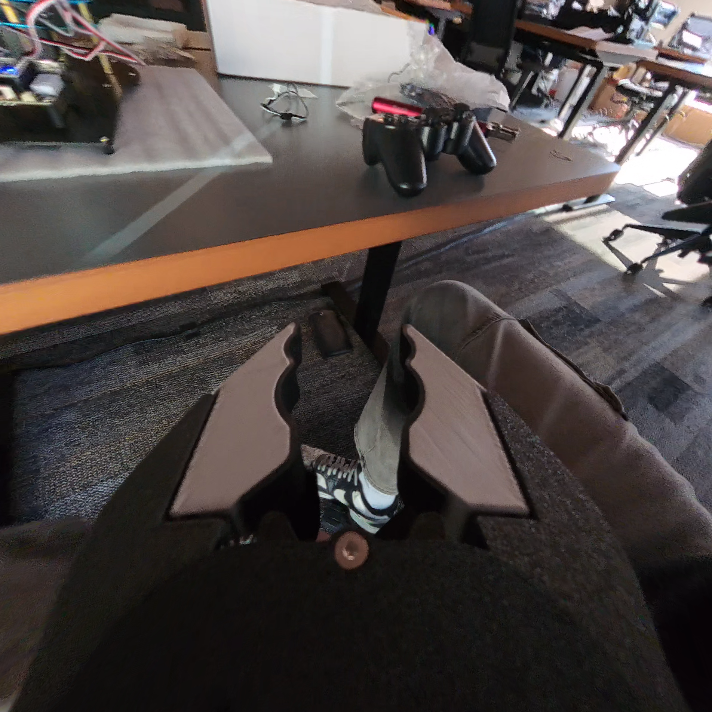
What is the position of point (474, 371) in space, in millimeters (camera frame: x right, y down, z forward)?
(130, 16, 332)

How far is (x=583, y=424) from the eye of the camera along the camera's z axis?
28.6cm

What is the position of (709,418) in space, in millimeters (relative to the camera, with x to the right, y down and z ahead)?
(1303, 225, 1117)

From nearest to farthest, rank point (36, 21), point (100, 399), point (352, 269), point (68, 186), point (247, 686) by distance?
point (247, 686) < point (68, 186) < point (36, 21) < point (100, 399) < point (352, 269)

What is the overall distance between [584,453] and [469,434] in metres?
0.274

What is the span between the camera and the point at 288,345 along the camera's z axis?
11.5 centimetres

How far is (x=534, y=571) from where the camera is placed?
0.052m

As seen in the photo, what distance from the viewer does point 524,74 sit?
5.631 ft

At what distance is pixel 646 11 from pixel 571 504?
15.159 feet

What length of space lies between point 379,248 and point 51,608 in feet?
2.716

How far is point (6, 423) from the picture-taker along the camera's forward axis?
0.761 m

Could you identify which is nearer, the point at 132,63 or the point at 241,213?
the point at 241,213

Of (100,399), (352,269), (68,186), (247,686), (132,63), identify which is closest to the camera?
(247,686)

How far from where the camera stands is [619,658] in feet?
0.143

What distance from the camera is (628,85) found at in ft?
9.856

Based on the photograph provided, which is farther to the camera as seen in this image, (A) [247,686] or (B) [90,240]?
(B) [90,240]

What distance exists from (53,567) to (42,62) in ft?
1.299

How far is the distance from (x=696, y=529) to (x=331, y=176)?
430mm

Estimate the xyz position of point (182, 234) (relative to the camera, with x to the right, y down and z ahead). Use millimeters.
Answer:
(-119, -85, 206)

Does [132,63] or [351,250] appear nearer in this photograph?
[351,250]

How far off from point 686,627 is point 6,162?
564 millimetres

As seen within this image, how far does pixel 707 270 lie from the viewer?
184.6cm

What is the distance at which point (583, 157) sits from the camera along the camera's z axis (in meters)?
0.448
